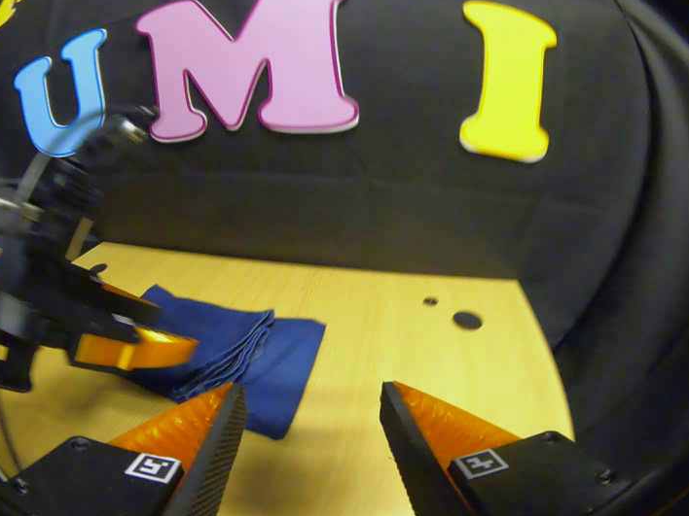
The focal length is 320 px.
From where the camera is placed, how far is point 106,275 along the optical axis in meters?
0.613

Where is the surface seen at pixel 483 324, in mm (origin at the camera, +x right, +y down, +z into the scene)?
(231, 122, 467)

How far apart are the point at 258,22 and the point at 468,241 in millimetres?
535

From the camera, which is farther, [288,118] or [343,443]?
[288,118]

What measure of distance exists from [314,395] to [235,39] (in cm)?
59.5

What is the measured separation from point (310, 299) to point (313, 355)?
15.9 centimetres

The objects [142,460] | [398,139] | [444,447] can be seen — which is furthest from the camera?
[398,139]

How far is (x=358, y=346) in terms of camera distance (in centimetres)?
43.8

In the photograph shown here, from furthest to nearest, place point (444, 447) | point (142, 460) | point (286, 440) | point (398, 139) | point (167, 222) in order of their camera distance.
point (167, 222)
point (398, 139)
point (286, 440)
point (444, 447)
point (142, 460)

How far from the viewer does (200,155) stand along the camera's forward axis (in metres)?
0.488

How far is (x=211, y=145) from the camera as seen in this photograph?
471 mm

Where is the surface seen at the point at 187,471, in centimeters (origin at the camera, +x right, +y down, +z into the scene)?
(-4.3, 7.3, 6.3)

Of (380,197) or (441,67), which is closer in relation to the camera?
(441,67)

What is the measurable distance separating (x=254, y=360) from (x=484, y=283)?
44.3 centimetres

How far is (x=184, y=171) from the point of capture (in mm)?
514

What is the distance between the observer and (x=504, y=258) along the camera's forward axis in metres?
0.527

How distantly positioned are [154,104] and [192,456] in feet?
1.992

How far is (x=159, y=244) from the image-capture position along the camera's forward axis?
0.677m

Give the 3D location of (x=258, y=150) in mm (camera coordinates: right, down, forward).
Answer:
(-137, -202, 470)

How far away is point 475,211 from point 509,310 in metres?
0.204

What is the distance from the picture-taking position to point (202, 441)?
8.3cm

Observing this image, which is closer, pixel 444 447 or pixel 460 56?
pixel 444 447

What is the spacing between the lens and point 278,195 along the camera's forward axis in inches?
20.77
